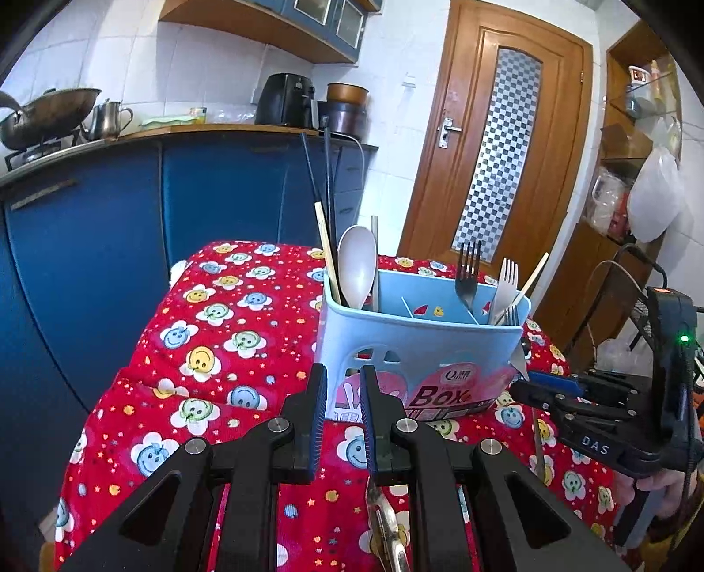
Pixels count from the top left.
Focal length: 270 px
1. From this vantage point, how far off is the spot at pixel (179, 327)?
24.4cm
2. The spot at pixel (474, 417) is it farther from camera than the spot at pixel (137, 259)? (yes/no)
no
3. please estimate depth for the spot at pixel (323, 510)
13.4cm
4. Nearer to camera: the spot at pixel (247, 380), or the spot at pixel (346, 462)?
the spot at pixel (346, 462)
